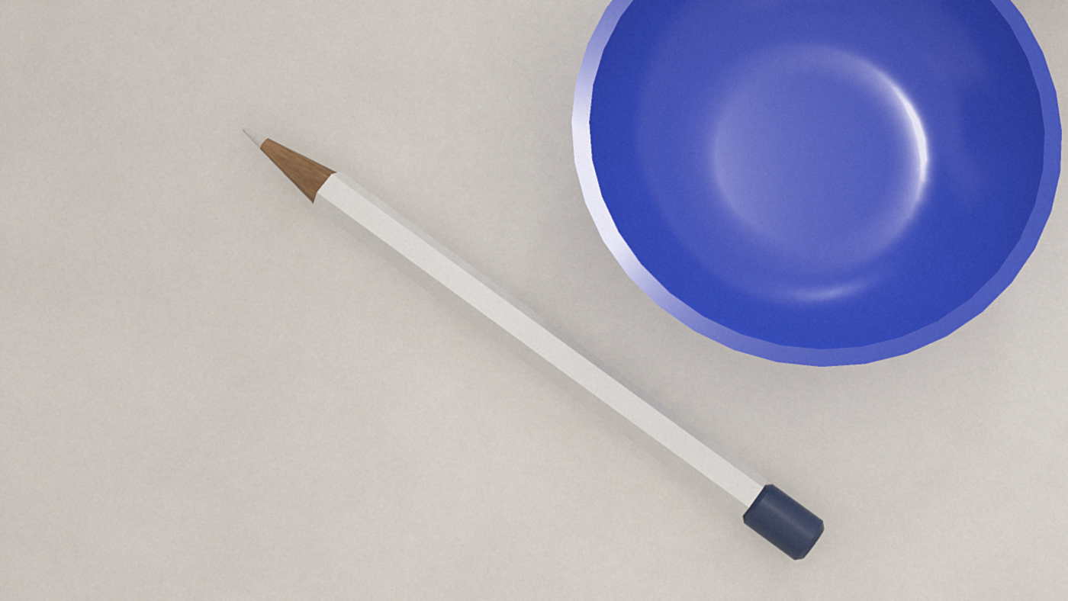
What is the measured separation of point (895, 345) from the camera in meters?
0.284

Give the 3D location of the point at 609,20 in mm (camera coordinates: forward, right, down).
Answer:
(298, 13, -49)

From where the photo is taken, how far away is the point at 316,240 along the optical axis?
310 millimetres

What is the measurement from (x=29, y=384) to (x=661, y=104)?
0.412 feet

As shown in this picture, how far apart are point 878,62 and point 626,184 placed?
0.054 metres

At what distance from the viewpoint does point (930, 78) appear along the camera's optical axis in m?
0.311

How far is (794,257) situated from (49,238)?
0.136 meters

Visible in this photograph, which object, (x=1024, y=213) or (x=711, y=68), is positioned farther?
(x=711, y=68)

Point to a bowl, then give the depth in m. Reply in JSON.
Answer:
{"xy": [818, 165], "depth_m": 0.309}

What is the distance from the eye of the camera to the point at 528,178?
1.028 ft

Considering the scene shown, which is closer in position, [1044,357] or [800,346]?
[800,346]

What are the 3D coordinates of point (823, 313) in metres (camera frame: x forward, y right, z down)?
(0.299, 0.051, 0.002)

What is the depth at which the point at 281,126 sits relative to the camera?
0.316 m

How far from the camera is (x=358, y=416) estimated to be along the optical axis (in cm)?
30.3

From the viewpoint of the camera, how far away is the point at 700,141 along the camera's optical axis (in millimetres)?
311

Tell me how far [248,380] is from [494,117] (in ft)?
0.220

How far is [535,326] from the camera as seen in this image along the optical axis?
11.75 inches
